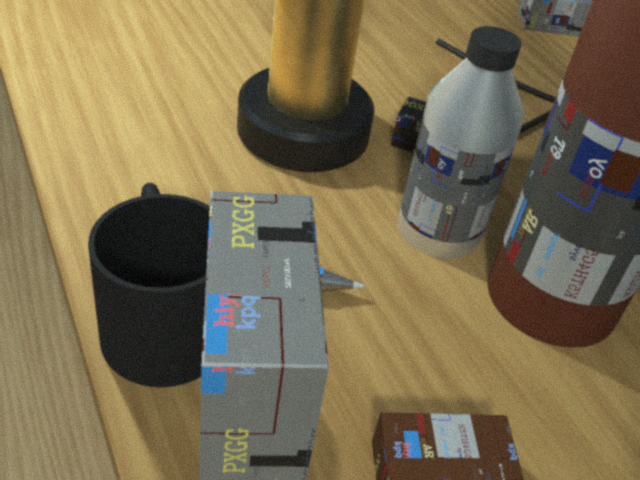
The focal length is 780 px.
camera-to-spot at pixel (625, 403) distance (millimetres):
462
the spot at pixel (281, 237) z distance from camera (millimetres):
283
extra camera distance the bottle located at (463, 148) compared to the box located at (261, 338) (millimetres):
225
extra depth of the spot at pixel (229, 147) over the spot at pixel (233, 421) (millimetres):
339
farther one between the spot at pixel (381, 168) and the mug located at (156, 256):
spot at pixel (381, 168)
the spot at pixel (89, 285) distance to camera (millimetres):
480
